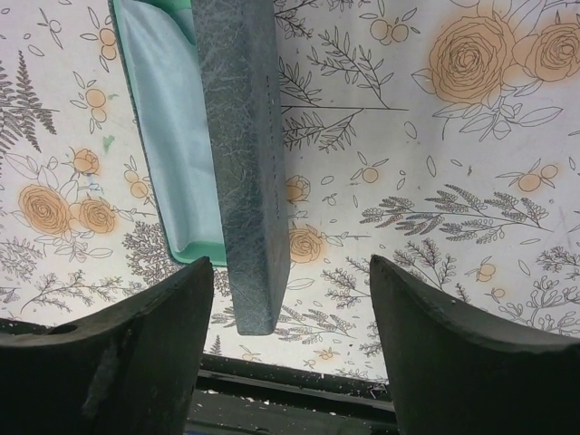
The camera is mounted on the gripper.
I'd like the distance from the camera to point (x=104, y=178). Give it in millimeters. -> 237 mm
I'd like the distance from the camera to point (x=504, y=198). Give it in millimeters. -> 206 mm
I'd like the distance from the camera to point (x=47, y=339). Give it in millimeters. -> 66 mm
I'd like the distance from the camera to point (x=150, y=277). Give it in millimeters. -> 268 mm
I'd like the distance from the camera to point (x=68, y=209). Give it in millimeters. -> 252 mm
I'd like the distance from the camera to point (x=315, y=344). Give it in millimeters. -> 273 mm
